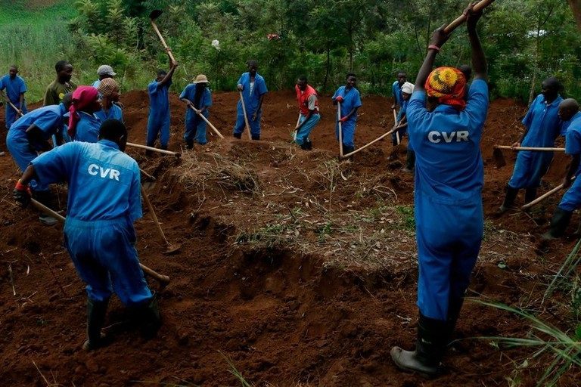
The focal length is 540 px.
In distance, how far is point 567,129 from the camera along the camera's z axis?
5809 millimetres

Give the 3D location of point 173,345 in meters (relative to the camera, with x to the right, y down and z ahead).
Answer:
(-0.89, 1.15, 4.09)

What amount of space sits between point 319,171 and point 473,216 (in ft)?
14.1

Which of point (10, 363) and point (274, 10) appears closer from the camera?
point (10, 363)

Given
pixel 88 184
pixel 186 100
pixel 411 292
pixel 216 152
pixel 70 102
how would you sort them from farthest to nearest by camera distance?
1. pixel 186 100
2. pixel 216 152
3. pixel 70 102
4. pixel 411 292
5. pixel 88 184

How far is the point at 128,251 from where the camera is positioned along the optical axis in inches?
149

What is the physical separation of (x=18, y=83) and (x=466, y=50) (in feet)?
32.5

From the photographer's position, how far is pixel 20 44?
18.6 m

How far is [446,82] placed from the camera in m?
3.27

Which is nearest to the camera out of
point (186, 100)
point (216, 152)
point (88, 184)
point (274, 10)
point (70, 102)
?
point (88, 184)

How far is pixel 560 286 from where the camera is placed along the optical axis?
14.1 feet

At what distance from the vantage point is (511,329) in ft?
12.8

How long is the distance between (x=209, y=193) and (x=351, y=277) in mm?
2767

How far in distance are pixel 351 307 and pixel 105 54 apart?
42.8 feet

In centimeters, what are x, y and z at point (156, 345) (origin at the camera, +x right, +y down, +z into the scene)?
(-101, 115, 407)

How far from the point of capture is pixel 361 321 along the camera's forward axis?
3.97 meters

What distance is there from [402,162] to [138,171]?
6374mm

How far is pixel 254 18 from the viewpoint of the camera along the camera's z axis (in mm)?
17141

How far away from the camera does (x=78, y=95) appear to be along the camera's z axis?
199 inches

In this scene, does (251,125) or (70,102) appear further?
(251,125)

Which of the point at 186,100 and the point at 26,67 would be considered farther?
the point at 26,67

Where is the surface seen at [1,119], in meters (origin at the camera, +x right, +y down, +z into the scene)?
(-6.53, -1.67, 12.20)

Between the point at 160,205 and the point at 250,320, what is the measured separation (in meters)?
3.17
